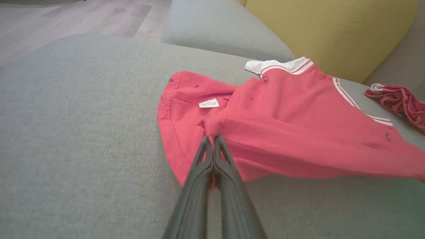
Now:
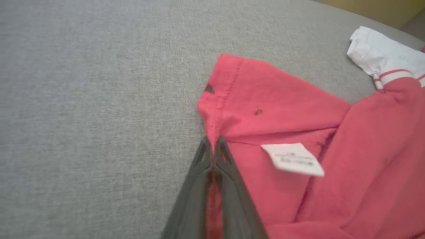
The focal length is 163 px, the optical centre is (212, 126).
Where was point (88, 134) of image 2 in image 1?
[138, 115]
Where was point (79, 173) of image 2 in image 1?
[133, 128]
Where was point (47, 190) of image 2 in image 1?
[118, 133]
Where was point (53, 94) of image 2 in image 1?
[123, 98]
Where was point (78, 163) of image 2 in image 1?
[133, 124]
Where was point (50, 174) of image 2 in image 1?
[120, 127]
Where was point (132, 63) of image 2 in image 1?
[161, 89]
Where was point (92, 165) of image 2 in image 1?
[139, 126]
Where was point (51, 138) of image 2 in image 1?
[122, 114]
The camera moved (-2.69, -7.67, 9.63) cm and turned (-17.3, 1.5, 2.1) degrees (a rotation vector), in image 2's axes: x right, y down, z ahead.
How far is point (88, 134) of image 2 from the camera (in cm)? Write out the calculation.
In image 1: (138, 115)
Lens distortion: small
Without the rotation = (138, 115) rotated by (17.3, -1.5, -2.1) degrees = (126, 66)
Parallax in y = 66 - 134 = -68 px
Pixels from centre = 66 - 126 = -60 px
Depth = (focal length * move down - pixels from centre * move ahead) / parallax = (163 * (-7.67) - (-60) * 9.63) / (-68) = (-1250.21 - (-577.8)) / (-68) = -672.41 / (-68) = 9.9 cm
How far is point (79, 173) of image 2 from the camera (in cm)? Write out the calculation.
In image 1: (133, 128)
Lens distortion: small
Without the rotation = (133, 128) rotated by (17.3, -1.5, -2.1) degrees = (123, 80)
Parallax in y = 80 - 173 = -93 px
Pixels from centre = 80 - 126 = -46 px
Depth = (focal length * move down - pixels from centre * move ahead) / parallax = (163 * (-7.67) - (-46) * 9.63) / (-93) = (-1250.21 - (-442.98)) / (-93) = -807.23 / (-93) = 8.7 cm
